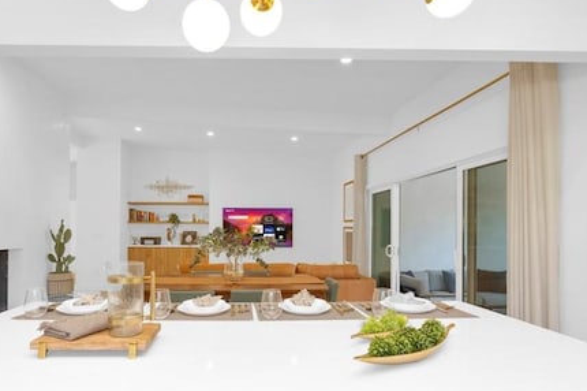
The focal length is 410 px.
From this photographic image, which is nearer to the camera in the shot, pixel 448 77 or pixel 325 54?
pixel 325 54

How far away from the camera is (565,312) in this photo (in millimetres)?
2774

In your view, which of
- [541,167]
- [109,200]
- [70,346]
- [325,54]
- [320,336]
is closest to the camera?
[70,346]

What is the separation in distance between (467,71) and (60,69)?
401 centimetres

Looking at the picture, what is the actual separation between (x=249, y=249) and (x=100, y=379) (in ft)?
9.53

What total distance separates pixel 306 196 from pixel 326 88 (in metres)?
4.12

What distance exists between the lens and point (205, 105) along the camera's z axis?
5.20m

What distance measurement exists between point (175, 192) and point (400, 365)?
7.88 m

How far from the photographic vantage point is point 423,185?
16.4ft

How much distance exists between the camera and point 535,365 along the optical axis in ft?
4.06

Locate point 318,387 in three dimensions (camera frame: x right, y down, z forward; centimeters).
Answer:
(6, 47, 100)

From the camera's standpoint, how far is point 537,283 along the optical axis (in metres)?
2.81

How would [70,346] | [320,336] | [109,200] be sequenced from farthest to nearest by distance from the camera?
[109,200], [320,336], [70,346]

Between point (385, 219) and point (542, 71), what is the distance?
332 centimetres

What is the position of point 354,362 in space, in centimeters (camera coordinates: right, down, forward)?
(18, 49, 121)

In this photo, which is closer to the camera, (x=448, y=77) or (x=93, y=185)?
(x=448, y=77)

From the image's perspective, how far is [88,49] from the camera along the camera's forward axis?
2089 mm

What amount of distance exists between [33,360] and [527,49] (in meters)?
2.53

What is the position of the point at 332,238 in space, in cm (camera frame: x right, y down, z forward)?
(76, 88, 842)

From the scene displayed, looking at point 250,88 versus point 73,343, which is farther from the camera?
point 250,88

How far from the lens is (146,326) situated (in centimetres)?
141

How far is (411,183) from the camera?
209 inches

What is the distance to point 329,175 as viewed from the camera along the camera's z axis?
8.72 metres
